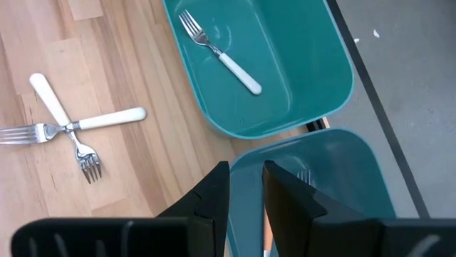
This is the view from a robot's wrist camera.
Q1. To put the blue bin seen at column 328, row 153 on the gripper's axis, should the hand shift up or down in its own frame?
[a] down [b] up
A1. [a]

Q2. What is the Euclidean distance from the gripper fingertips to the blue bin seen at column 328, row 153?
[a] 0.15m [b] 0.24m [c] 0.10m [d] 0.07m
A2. [b]

